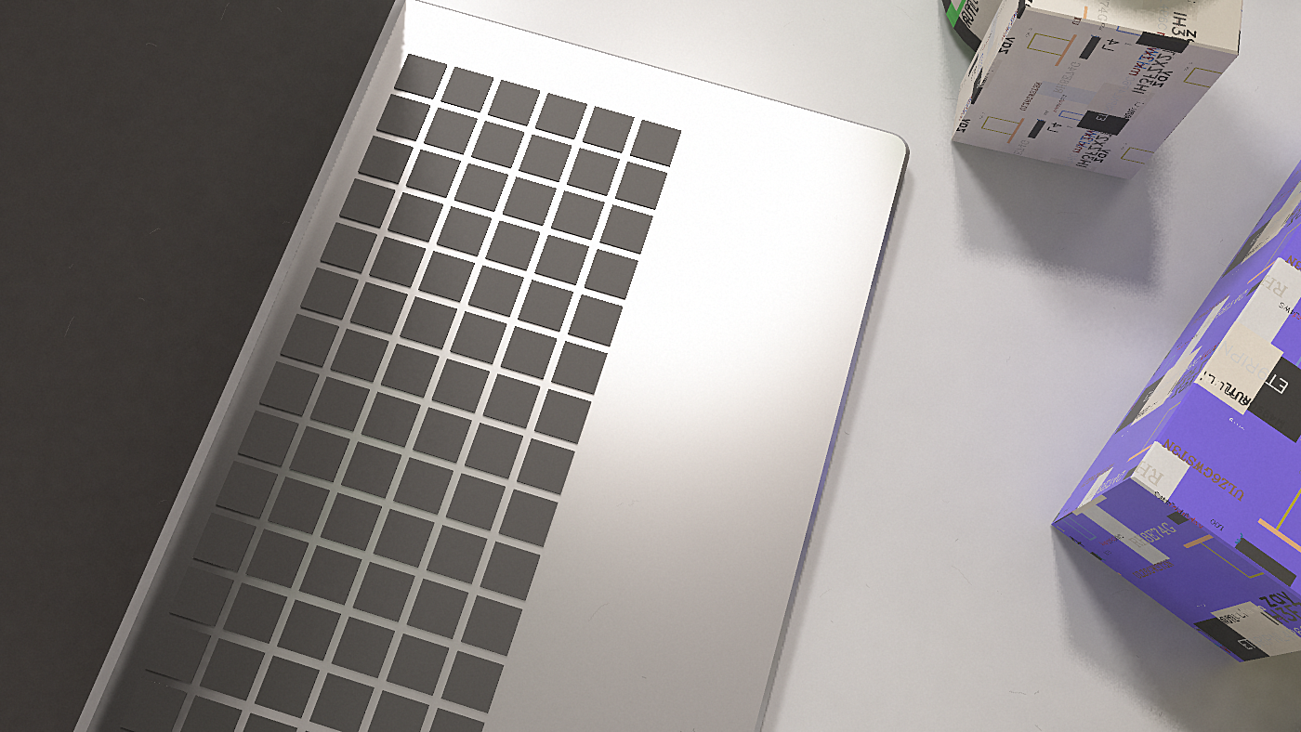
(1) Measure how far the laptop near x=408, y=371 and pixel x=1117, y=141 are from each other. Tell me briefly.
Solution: Pixel x=1117, y=141 lies at a distance from the laptop near x=408, y=371 of about 0.28 m.
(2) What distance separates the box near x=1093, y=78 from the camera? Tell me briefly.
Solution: Seen from the camera, the box near x=1093, y=78 lies at a depth of 0.43 m.
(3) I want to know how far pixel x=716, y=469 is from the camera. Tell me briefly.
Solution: The camera is separated from pixel x=716, y=469 by 0.43 m.
